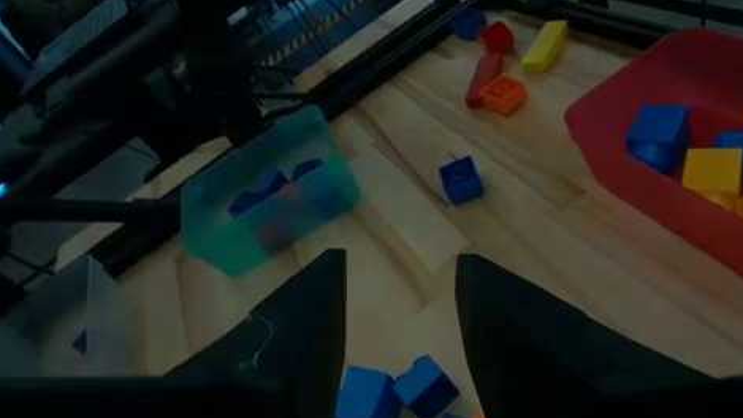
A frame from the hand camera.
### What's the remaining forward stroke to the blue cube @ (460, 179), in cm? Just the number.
33

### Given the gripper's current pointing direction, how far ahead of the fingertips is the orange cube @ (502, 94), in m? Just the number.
0.42

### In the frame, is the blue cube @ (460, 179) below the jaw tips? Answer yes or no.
no

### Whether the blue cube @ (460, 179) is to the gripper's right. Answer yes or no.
yes

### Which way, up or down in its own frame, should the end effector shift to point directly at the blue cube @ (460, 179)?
down

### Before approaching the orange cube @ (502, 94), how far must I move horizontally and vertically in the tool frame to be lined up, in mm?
right 134, down 41

